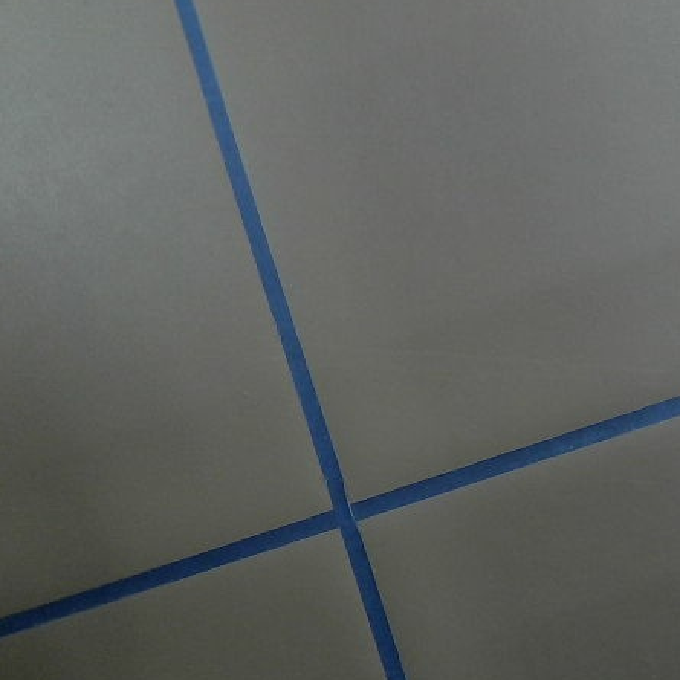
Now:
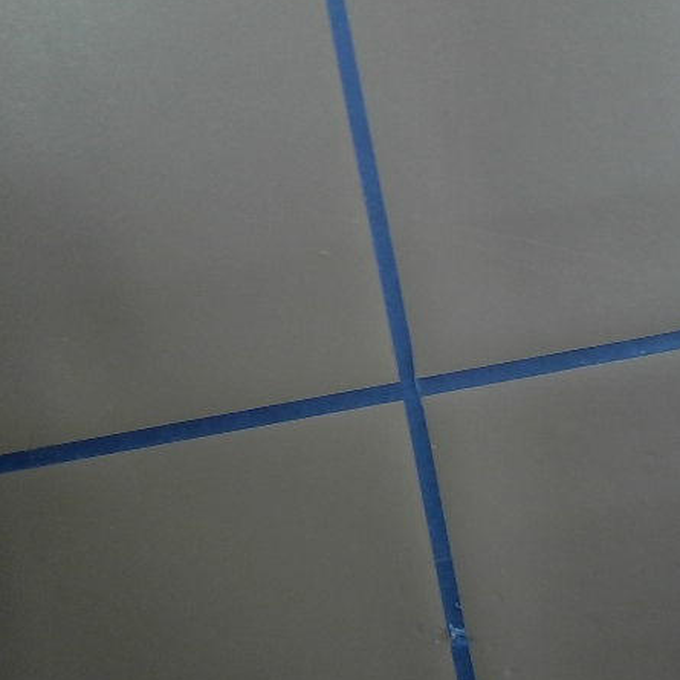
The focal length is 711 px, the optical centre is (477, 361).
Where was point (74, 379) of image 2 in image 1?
out of view
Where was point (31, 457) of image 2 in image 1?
out of view
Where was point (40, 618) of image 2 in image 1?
out of view
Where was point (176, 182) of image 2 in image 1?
[65, 211]
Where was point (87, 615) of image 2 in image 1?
out of view
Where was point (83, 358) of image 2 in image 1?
out of view
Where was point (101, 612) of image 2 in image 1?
out of view
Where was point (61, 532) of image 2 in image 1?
out of view
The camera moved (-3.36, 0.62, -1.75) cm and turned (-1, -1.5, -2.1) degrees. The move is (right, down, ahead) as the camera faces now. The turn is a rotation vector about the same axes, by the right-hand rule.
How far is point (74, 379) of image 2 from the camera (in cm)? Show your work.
In image 1: out of view, so can't triangulate
Depth ≈ 36.9 cm
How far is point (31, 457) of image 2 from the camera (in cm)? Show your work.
In image 1: out of view, so can't triangulate
Depth ≈ 37.0 cm
